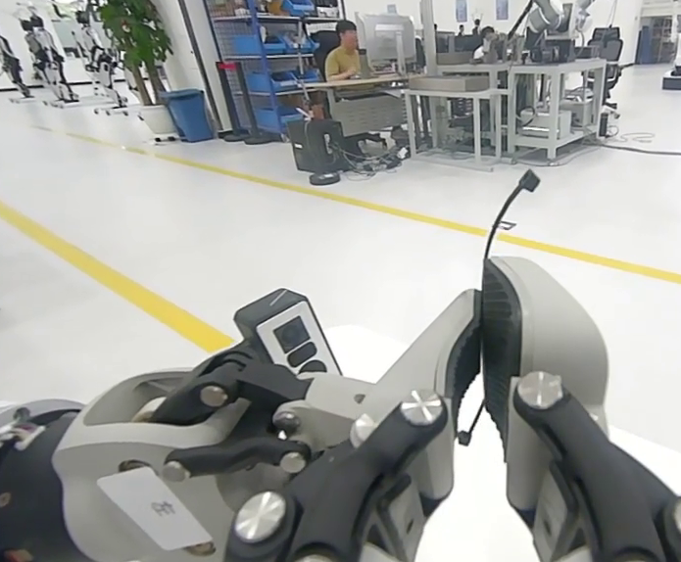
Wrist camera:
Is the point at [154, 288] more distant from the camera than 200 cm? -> Yes
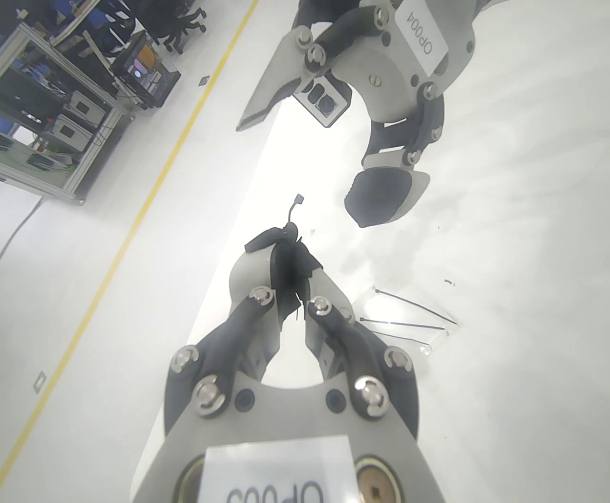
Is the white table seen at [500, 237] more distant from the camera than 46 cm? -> No
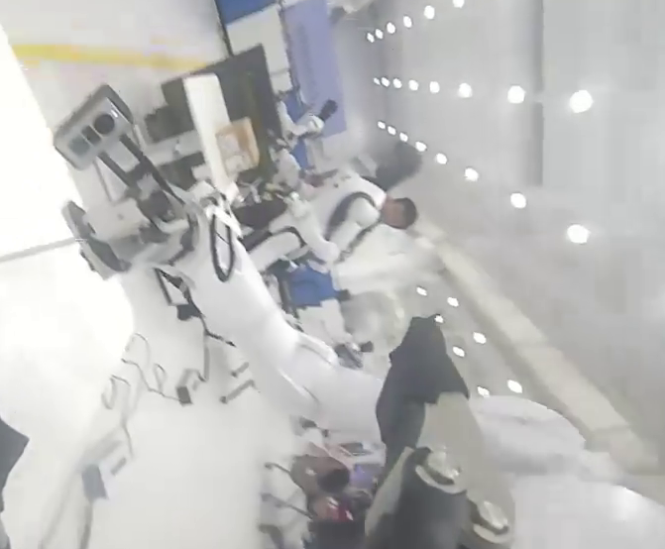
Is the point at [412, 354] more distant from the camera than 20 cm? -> No
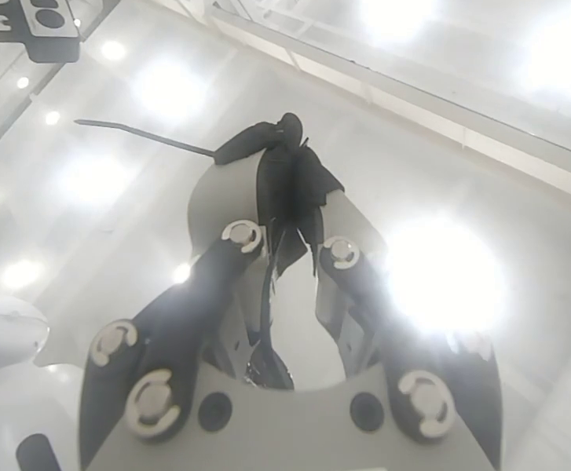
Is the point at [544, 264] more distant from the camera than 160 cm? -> Yes
